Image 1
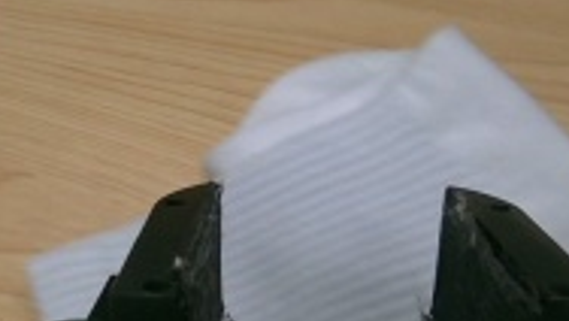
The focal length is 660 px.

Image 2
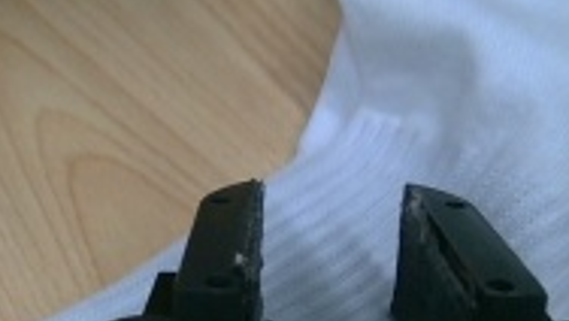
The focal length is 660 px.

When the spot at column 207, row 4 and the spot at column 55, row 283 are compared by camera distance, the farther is the spot at column 207, row 4.
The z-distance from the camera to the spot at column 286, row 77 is 14.8 cm.
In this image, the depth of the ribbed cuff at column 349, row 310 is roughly 10.0 cm.
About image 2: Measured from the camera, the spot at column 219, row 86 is 14.7 cm away.
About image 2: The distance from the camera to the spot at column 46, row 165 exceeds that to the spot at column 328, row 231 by 2.6 cm.
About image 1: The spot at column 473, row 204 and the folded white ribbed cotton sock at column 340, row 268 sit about 4.8 cm from each other.
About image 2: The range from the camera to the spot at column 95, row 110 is 14.4 cm.
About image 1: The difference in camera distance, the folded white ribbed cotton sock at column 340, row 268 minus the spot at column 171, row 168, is -4.2 cm.
